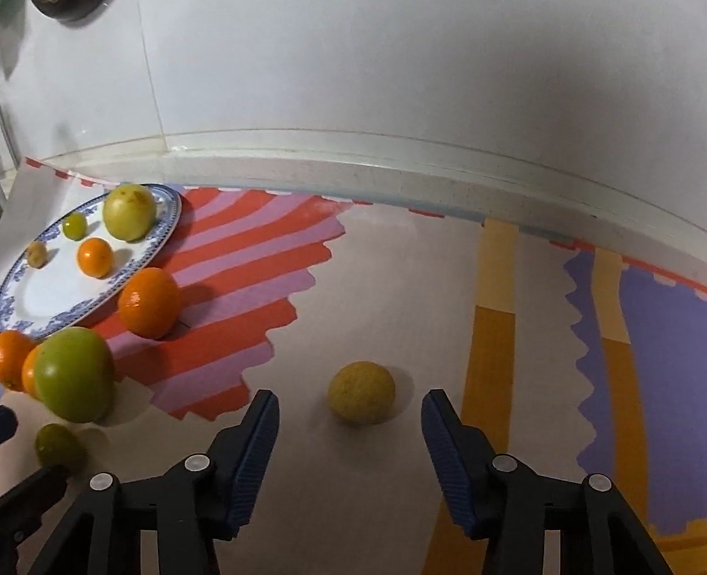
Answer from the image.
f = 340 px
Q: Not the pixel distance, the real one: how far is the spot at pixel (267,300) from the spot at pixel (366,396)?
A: About 3.7 in
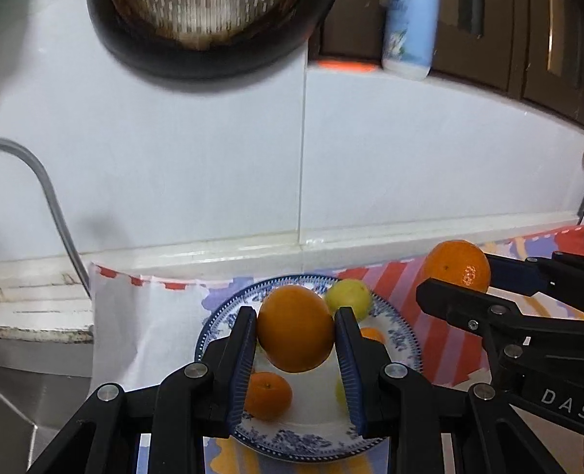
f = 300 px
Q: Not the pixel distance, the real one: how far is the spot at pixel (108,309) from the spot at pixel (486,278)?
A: About 11.6 in
